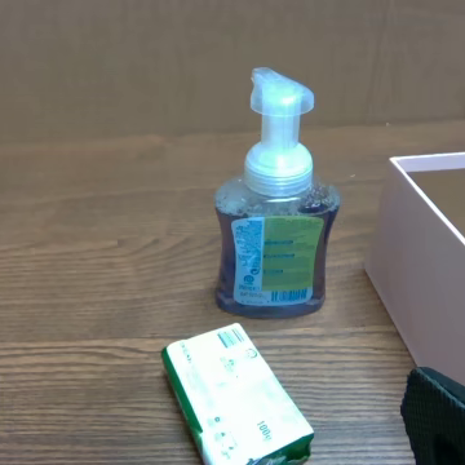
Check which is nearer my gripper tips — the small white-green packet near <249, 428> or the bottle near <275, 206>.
the small white-green packet
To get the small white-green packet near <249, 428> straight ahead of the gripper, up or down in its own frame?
down
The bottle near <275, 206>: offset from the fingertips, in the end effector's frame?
4.5 cm right, 2.4 cm down and 16.5 cm forward
